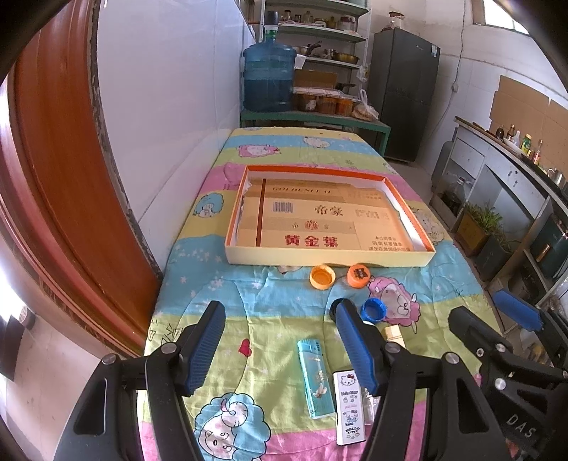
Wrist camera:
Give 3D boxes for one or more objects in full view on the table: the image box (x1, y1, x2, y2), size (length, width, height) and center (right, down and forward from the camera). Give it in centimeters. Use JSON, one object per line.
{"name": "shallow cardboard box", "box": [225, 165, 435, 267], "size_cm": [34.1, 24.3, 3.0], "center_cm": [7.8, -3.8, 35.6]}

